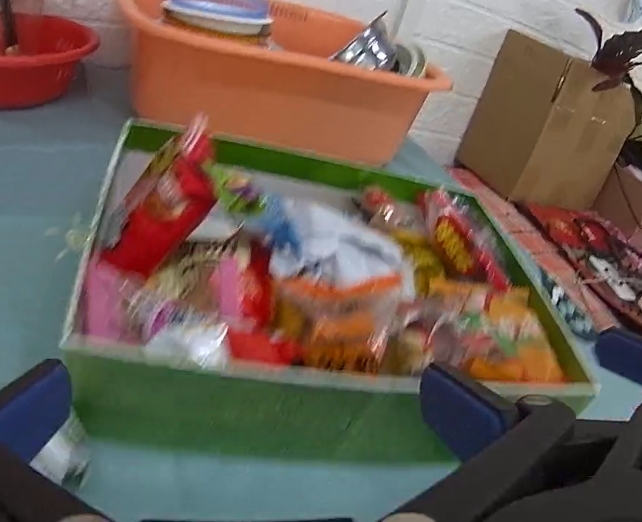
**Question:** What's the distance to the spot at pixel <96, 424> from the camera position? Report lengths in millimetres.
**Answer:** 218 mm

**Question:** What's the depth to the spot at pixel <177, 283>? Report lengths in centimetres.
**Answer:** 28.8 cm

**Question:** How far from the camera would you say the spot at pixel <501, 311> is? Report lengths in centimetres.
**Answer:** 30.5 cm

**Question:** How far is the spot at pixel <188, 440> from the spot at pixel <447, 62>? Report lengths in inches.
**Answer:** 28.2 in

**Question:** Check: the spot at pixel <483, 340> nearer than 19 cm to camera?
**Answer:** no

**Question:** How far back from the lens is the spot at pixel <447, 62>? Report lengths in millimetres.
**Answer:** 784 mm

